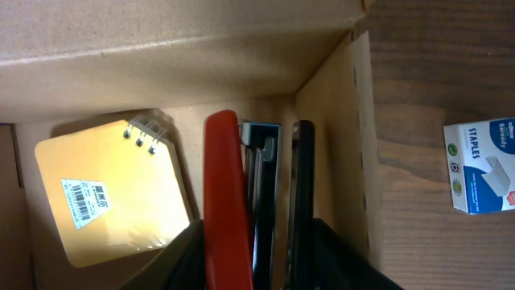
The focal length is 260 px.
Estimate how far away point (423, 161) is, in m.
0.162
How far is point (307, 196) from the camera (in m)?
0.087
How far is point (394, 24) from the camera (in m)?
0.159
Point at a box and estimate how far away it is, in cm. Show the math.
Location: (479, 141)
Edge pixels: (479, 122), (488, 212)
Apparent size = sqrt((488 - 479)^2 + (212 - 122)^2) = 90 px
Actual size: about 5.1 cm
Depth = focal length * actual size / apparent size = 260 * 5.1 / 90 = 14.7 cm
